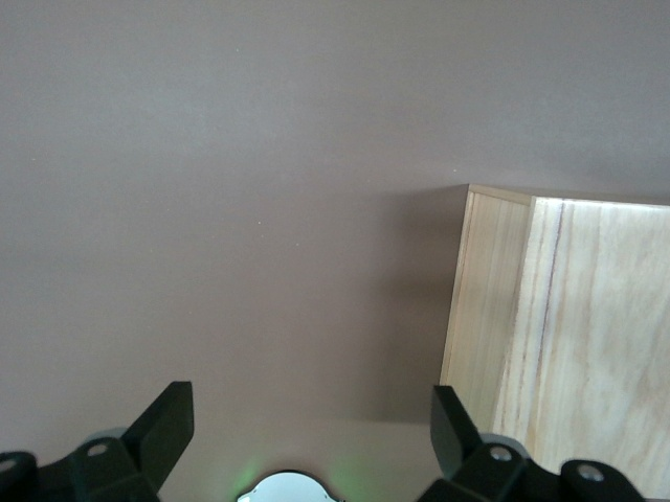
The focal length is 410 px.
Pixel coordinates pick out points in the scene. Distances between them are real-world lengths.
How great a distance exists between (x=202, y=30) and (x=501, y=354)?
22.42 inches

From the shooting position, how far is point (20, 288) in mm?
642

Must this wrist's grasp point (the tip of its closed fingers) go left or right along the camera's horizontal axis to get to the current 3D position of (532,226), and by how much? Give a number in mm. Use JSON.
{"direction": "right", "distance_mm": 204}

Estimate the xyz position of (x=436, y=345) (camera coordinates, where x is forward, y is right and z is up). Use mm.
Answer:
(664, 160, -148)

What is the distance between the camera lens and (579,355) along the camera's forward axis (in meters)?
0.435

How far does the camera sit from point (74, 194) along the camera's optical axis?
1.994 ft

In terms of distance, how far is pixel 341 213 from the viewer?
61.5 centimetres

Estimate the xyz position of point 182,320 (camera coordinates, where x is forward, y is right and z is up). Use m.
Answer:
(0.654, -0.251, -0.105)

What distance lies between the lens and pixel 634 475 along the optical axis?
470 millimetres

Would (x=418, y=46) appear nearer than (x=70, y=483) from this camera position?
No

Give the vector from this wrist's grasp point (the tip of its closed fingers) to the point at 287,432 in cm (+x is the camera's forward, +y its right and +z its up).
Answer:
(53.7, -7.8, -24.5)

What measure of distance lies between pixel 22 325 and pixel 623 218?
0.853 meters

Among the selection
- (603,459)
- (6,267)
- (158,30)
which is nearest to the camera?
(603,459)

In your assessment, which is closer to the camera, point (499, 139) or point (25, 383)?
point (499, 139)

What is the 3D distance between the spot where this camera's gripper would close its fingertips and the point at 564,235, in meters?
0.348

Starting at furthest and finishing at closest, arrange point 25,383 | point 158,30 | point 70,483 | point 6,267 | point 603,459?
point 25,383, point 6,267, point 158,30, point 603,459, point 70,483

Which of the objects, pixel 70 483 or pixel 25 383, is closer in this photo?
pixel 70 483

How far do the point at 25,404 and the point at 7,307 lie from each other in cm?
17.4

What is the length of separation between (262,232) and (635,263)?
1.550 ft

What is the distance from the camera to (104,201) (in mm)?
611

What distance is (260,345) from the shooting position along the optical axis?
2.178 ft

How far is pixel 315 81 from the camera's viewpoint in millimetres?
571

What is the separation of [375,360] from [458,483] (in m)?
0.597

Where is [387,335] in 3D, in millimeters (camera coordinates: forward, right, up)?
(659, 81, -129)

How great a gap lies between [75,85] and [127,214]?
193mm

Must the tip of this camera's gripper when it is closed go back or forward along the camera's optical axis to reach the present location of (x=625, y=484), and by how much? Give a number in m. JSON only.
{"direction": "back", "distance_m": 0.073}

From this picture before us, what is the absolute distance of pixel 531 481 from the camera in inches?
3.96
